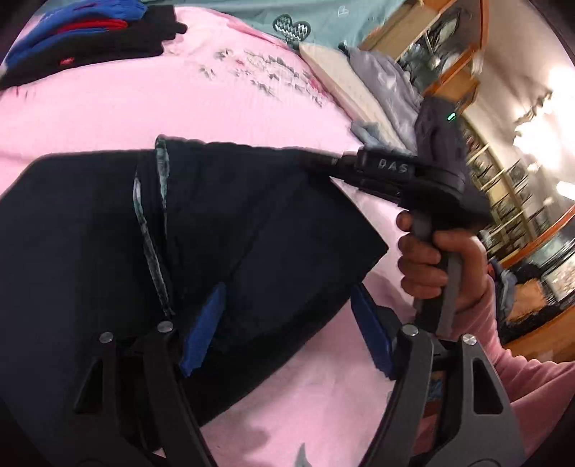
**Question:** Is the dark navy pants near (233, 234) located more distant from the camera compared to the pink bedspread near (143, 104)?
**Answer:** No.

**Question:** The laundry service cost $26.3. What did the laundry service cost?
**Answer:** $26.3

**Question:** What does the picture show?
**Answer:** Dark clothing on a pink bed cover, with gripper fingers at the bottom and a hand holding a black handle on the right.

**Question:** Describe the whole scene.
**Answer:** A dark garment lies partly folded on a pink bed cover, with gripper fingers reaching in from the bottom edge. On the right, a hand in a pink sleeve holds a black pistol-style handle. More folded clothes sit at the top left, and cluttered shelves are in the background on the right.

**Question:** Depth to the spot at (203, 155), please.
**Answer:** 13.6 centimeters.

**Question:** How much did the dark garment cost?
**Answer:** Can't tell from the photo.

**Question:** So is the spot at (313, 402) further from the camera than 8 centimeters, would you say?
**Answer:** Yes.

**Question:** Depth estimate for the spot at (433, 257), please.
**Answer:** 13.9 centimeters.

